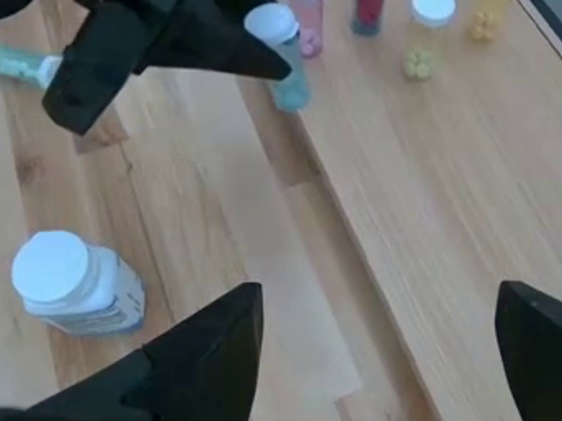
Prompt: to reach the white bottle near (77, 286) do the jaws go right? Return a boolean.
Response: false

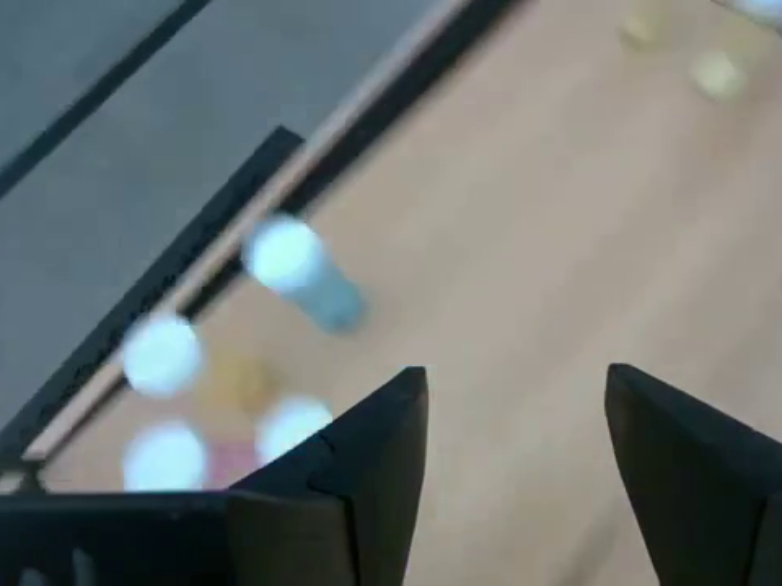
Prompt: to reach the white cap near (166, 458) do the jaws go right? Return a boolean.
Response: false

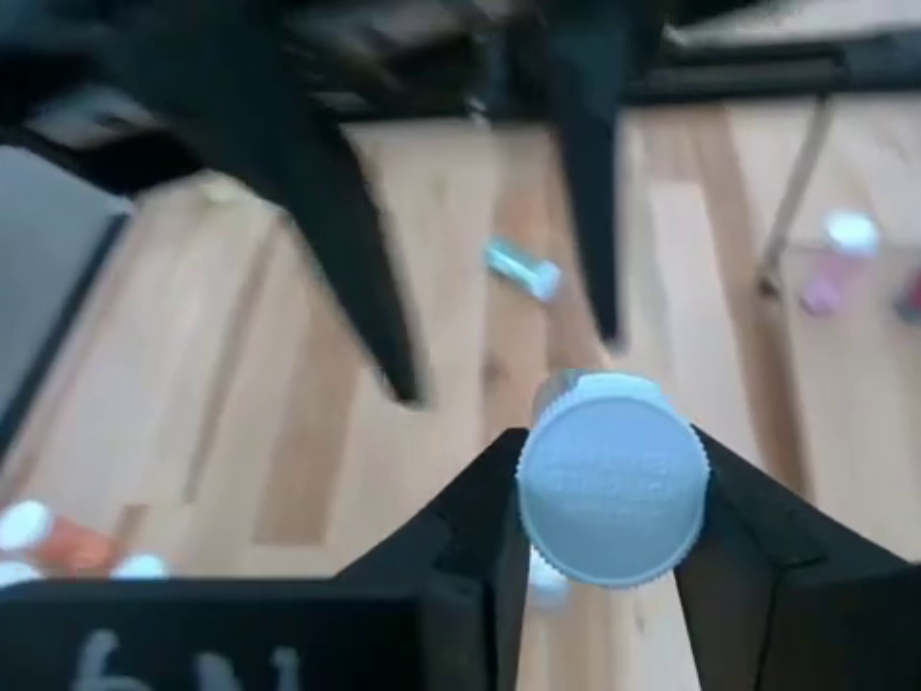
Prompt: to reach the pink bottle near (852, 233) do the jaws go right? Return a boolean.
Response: true

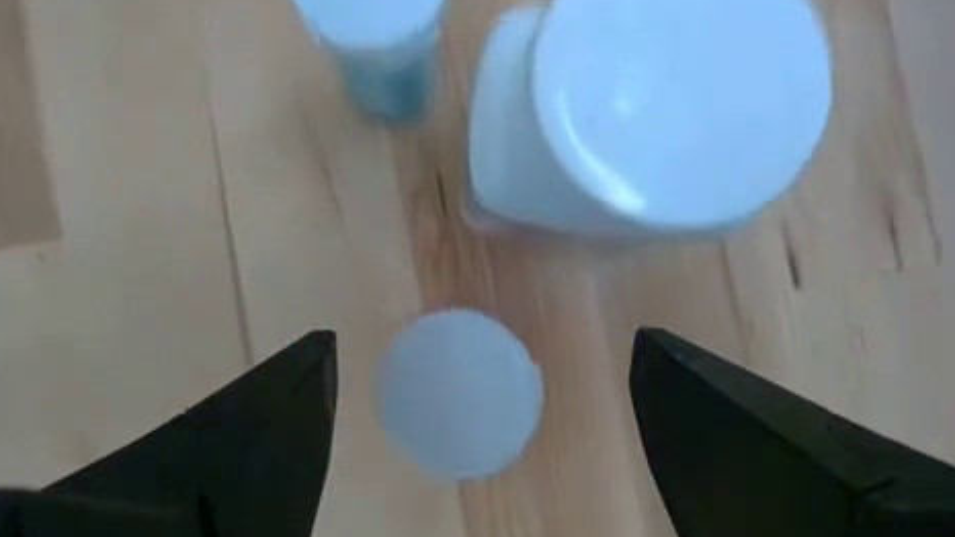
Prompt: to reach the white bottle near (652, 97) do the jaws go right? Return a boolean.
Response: true

